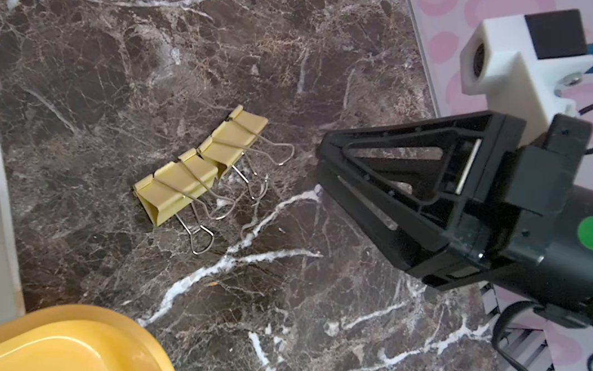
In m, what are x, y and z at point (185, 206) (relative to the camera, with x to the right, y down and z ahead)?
(-0.071, 0.012, 0.229)

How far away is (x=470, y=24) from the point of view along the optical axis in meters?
0.527

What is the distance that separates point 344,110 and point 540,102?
0.505ft

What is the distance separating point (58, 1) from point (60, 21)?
1.2 cm

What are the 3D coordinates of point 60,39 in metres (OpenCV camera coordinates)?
(-0.140, -0.083, 0.205)

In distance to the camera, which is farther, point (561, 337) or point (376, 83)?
point (561, 337)

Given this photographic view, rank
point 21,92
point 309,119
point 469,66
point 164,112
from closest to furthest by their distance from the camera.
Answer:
point 21,92, point 164,112, point 469,66, point 309,119

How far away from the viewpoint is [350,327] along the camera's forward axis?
32.3 centimetres

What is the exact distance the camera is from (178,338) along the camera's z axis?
0.218m

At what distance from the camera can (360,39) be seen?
0.398 meters

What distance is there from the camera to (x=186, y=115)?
25.4 cm

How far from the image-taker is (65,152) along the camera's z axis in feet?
0.635

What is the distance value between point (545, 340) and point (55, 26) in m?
0.612

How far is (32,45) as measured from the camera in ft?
0.633

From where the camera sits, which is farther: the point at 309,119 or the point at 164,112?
the point at 309,119

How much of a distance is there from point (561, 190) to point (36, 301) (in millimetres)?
256

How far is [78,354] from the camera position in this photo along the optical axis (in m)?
0.173

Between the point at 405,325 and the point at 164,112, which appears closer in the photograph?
the point at 164,112

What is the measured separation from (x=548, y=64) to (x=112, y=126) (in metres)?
0.239

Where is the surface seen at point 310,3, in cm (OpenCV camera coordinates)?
(0.5, -14.5, 36.0)

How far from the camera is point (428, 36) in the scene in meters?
0.552

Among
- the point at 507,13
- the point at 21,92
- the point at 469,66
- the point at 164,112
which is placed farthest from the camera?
the point at 507,13

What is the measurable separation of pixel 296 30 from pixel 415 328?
273 mm
